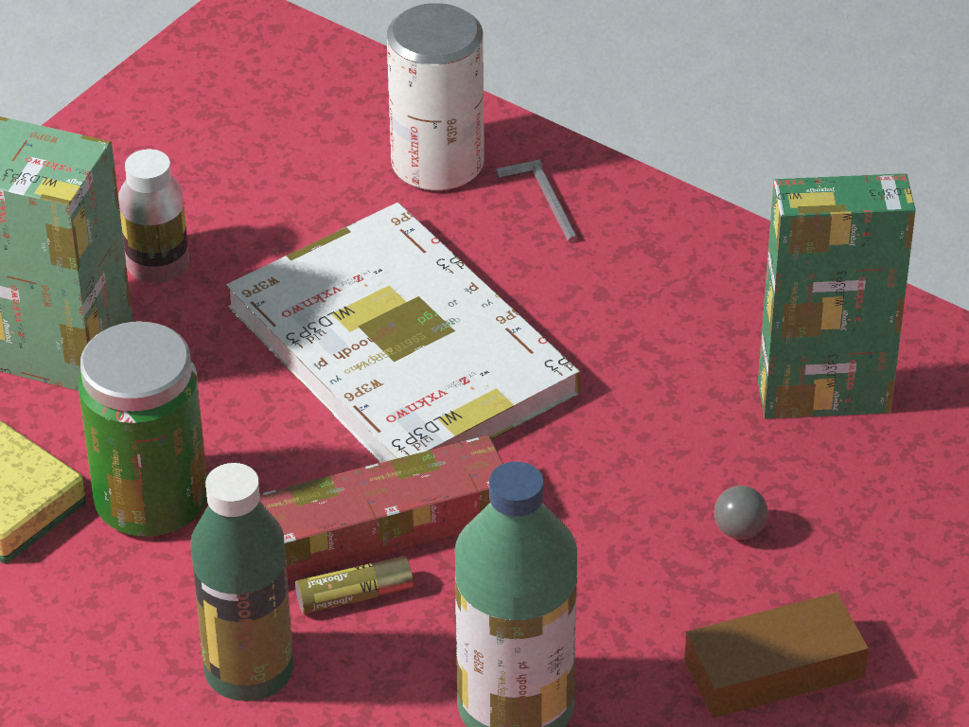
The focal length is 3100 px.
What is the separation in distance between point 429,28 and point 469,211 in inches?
5.31

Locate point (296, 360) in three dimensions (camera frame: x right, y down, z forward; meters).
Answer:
(-0.124, -0.002, 2.045)

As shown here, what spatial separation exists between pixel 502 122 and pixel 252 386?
1.042 ft

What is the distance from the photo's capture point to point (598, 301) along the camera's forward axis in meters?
2.105

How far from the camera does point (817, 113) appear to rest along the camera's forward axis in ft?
11.358

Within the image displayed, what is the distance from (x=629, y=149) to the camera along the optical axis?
11.218 ft

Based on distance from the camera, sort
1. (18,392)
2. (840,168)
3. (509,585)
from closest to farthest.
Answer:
1. (509,585)
2. (18,392)
3. (840,168)

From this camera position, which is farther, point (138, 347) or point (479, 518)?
point (138, 347)

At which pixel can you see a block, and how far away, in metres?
(775, 654), 1.845 metres

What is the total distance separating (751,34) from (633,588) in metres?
1.737

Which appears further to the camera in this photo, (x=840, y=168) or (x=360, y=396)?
(x=840, y=168)

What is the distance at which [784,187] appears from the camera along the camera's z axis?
1917 millimetres

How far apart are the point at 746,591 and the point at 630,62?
5.516 feet

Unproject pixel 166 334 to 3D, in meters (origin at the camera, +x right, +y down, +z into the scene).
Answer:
(-0.195, -0.018, 1.899)

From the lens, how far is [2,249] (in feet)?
6.480

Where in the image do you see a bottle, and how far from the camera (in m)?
(516, 608), 1.743 m

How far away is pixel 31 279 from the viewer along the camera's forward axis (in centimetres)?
198.5

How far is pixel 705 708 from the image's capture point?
1.850 meters

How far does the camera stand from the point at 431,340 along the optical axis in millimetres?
2048
